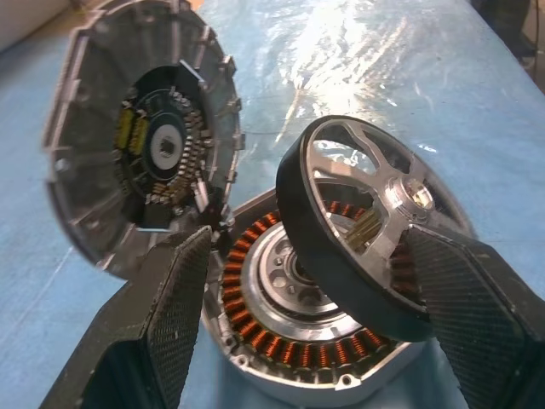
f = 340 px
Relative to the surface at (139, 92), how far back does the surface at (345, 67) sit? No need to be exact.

21 cm

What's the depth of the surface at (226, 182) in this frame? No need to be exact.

15 cm

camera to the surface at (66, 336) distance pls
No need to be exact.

17 cm

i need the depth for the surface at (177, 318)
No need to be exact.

7 cm

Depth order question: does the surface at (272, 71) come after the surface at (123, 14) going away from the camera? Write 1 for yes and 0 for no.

1

